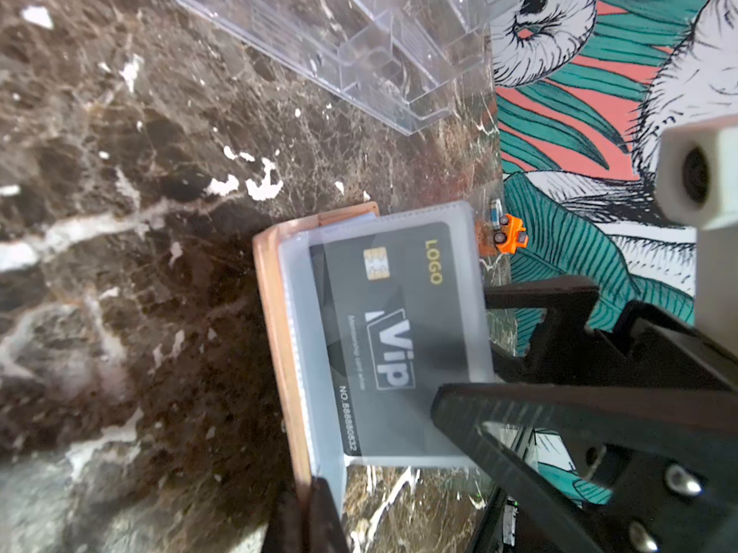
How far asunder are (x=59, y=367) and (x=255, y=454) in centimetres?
7.1

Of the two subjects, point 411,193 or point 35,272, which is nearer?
point 35,272

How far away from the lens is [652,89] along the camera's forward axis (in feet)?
2.073

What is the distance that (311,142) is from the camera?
175 millimetres

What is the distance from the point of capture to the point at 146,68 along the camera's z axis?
102 millimetres

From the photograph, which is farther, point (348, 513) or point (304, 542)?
point (348, 513)

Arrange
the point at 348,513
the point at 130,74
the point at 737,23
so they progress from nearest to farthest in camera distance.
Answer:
the point at 130,74
the point at 348,513
the point at 737,23

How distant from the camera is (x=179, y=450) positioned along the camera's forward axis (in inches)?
4.01

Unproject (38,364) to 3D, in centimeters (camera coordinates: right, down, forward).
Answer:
(-7.2, 1.8, 7.2)

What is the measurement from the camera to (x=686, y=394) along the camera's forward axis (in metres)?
0.126

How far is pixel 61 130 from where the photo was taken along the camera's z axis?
0.080 m

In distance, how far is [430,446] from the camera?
0.487 ft

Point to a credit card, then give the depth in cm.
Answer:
(395, 339), 14.1 cm

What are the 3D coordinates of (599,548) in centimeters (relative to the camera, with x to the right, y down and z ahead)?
(6.8, 7.7, 12.9)

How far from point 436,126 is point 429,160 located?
1.65 inches

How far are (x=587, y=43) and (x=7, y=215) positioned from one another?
78.9 centimetres

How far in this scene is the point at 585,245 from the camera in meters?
0.669

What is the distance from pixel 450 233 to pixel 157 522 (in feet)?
0.389
